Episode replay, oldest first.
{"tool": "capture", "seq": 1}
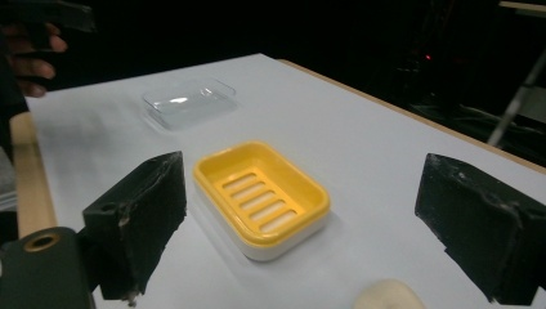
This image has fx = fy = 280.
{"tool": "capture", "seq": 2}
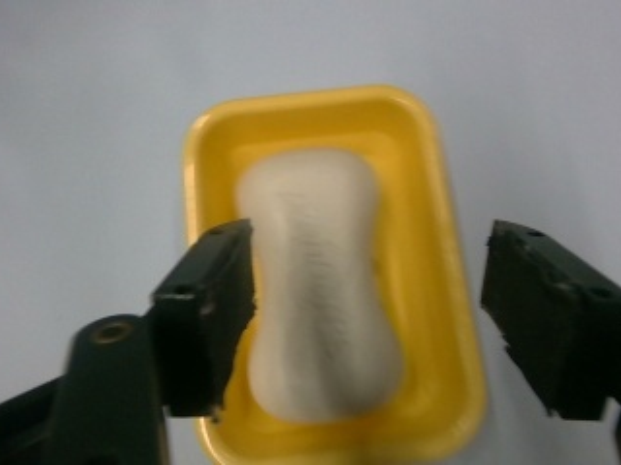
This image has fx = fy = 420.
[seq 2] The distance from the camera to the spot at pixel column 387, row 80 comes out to 19.6 cm.
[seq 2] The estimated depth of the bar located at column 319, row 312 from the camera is 13.2 cm.
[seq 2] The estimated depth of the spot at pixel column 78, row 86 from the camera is 20.1 cm.
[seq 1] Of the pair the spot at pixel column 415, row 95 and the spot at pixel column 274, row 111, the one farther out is the spot at pixel column 415, row 95.
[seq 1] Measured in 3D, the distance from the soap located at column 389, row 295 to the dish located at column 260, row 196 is 14.7 cm.
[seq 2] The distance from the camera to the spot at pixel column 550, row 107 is 19.0 cm.
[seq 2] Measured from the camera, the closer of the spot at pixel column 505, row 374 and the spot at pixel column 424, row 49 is the spot at pixel column 505, row 374.
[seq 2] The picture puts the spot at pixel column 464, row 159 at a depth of 18.6 cm.
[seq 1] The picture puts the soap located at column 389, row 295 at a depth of 20.2 cm.
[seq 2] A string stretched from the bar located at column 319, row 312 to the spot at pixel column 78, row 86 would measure 16.1 cm.
